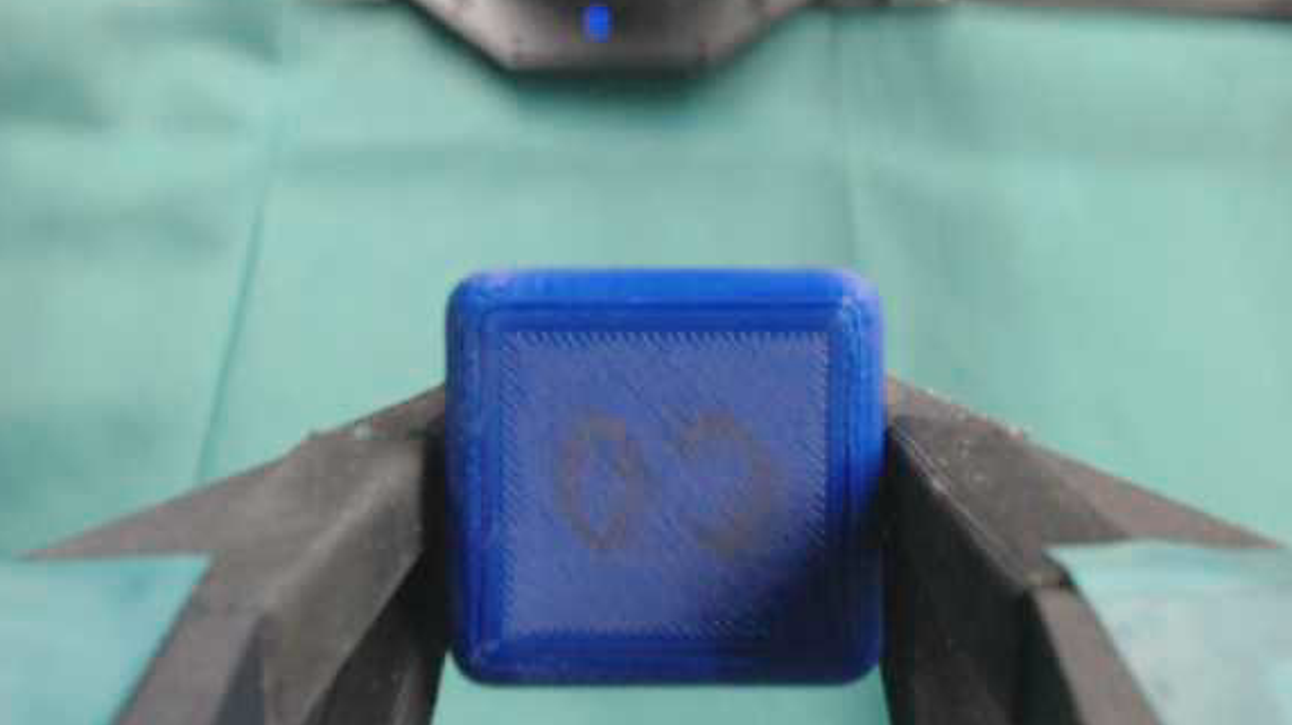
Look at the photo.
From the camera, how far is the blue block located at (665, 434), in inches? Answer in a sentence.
Seen from the camera, the blue block located at (665, 434) lies at a depth of 5.4 inches.
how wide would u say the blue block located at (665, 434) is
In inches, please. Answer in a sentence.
The real-world width of the blue block located at (665, 434) is close to 1.6 inches.
